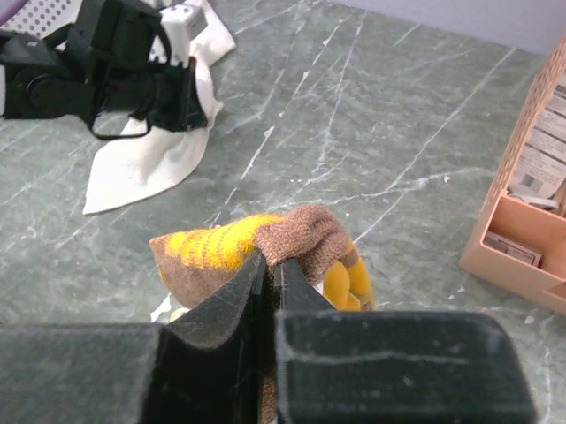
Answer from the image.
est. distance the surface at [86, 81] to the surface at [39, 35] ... 48 centimeters
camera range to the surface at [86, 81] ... 37 centimeters
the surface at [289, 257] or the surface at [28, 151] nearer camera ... the surface at [289, 257]
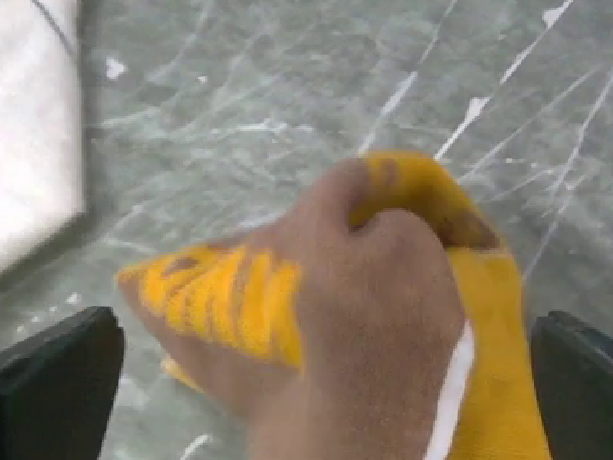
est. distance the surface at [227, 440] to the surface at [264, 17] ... 24 centimeters
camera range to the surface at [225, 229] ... 39 centimeters
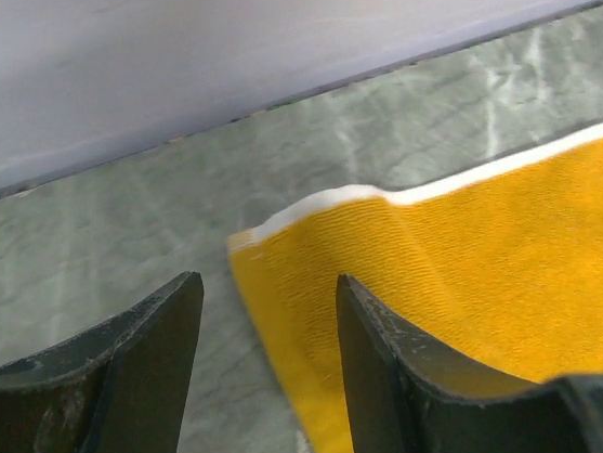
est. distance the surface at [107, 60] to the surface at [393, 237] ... 11 centimeters
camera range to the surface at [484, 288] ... 19 centimeters
